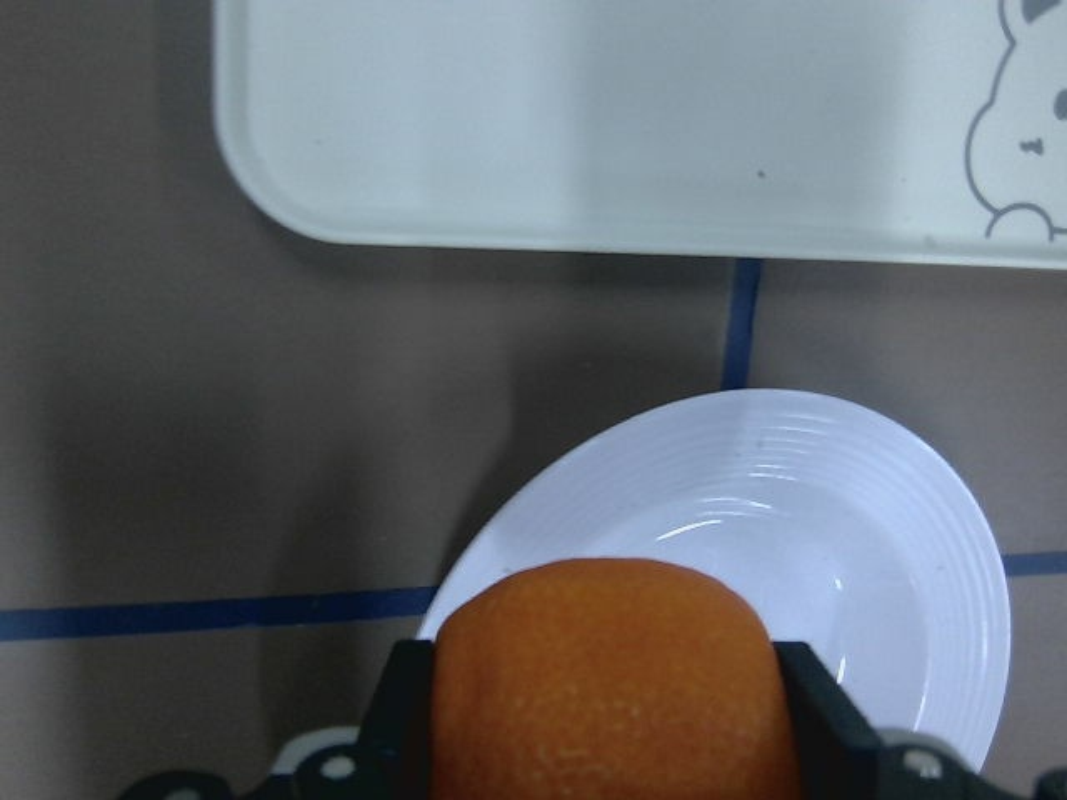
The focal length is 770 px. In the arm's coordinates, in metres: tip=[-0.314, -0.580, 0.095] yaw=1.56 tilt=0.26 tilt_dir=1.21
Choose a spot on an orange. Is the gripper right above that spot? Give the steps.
Orange: at (612, 679)
Spot straight below the gripper: (597, 679)
Offset right in the picture ≈ -0.002 m
Offset up in the picture ≈ 0.008 m
Picture right, in the arm's axes = (cos(yaw), sin(yaw)) = (cos(1.56), sin(1.56)) = (0.011, 1.000)
Picture up, in the arm's axes = (-sin(yaw), cos(yaw)) = (-1.000, 0.011)
Move = offset right · picture right + offset up · picture up = -0.002 · (0.011, 1.000) + 0.008 · (-1.000, 0.011) = (-0.008, -0.002) m
New position = tip + move = (-0.314, -0.580) + (-0.008, -0.002) = (-0.322, -0.582) m
Length of the move = √((-0.008)² + (-0.002)²) = 0.008 m
Lined up (within 0.02 m)? 0.008 < 0.02, so yes
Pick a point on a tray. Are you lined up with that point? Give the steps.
Tray: at (821, 129)
Spot straight below the gripper: (597, 679)
Offset right in the picture ≈ 0.105 m
Offset up in the picture ≈ 0.125 m
Picture right, in the arm's axes = (cos(yaw), sin(yaw)) = (cos(1.56), sin(1.56)) = (0.011, 1.000)
Picture up, in the arm's axes = (-sin(yaw), cos(yaw)) = (-1.000, 0.011)
Move = offset right · picture right + offset up · picture up = 0.105 · (0.011, 1.000) + 0.125 · (-1.000, 0.011) = (-0.124, 0.106) m
New position = tip + move = (-0.314, -0.580) + (-0.124, 0.106) = (-0.438, -0.474) m
Length of the move = √((-0.124)² + 0.106²) = 0.163 m
Lined up (within 0.02 m)? 0.163 ≥ 0.02, so no
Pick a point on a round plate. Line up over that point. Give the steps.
Round plate: at (802, 499)
Spot straight below the gripper: (597, 679)
Offset right in the picture ≈ 0.090 m
Offset up in the picture ≈ 0.009 m
Picture right, in the arm's axes = (cos(yaw), sin(yaw)) = (cos(1.56), sin(1.56)) = (0.011, 1.000)
Picture up, in the arm's axes = (-sin(yaw), cos(yaw)) = (-1.000, 0.011)
Move = offset right · picture right + offset up · picture up = 0.090 · (0.011, 1.000) + 0.009 · (-1.000, 0.011) = (-0.008, 0.090) m
New position = tip + move = (-0.314, -0.580) + (-0.008, 0.090) = (-0.322, -0.490) m
Length of the move = √((-0.008)² + 0.090²) = 0.090 m
Lined up to begin with (within 0.02 m)? 0.090 ≥ 0.02, so no
